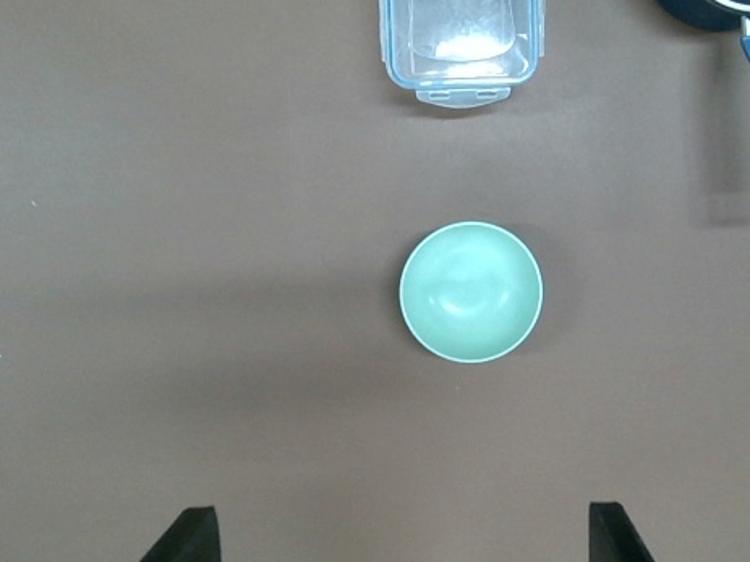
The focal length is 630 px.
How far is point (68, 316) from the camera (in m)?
0.65
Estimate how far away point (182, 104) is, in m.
0.62
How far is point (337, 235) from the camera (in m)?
0.64
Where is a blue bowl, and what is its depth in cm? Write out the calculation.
Position in the image: (472, 284)
Endpoints: (400, 292), (541, 292)
Apparent size = 541 - 400 = 141 px
True size: about 14.1 cm
Distance from the camera = focal length * true size / apparent size = 630 * 14.1 / 141 = 63.0 cm
